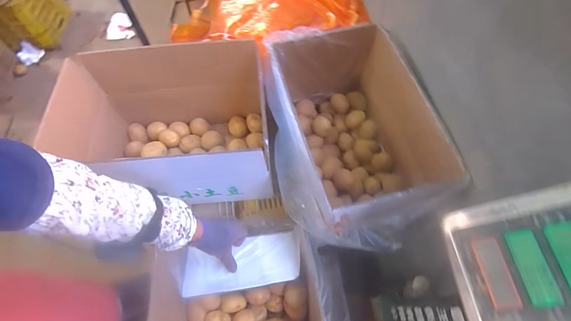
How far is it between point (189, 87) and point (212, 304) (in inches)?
19.83

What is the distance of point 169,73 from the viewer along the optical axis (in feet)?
2.310

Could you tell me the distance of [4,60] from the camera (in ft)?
5.296

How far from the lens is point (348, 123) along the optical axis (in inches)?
31.66

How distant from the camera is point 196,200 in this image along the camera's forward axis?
2.403 feet

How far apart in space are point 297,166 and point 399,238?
0.216 metres

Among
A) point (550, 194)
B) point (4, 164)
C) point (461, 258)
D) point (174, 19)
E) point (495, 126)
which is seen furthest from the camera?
point (174, 19)

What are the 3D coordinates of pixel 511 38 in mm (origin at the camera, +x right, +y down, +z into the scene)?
(307, -166, 413)

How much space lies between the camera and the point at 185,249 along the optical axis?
663mm

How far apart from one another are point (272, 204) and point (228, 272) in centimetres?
22.9

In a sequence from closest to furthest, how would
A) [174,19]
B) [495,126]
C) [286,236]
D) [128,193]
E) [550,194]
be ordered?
[550,194] < [128,193] < [495,126] < [286,236] < [174,19]

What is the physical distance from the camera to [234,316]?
2.033 feet

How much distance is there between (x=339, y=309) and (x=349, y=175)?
358 millimetres

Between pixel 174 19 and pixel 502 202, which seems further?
pixel 174 19

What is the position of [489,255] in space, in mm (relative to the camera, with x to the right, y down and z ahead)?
(216, 101, 319)

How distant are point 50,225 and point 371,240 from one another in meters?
0.433

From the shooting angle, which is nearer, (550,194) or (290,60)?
(550,194)

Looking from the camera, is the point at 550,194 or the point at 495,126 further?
the point at 495,126

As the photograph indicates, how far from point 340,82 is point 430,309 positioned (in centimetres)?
54.2

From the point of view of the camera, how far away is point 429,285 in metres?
0.613

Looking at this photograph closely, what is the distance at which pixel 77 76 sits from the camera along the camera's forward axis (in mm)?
664

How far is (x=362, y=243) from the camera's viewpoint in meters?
0.500

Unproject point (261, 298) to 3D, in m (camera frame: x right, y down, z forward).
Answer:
(-0.053, 0.304, 0.656)
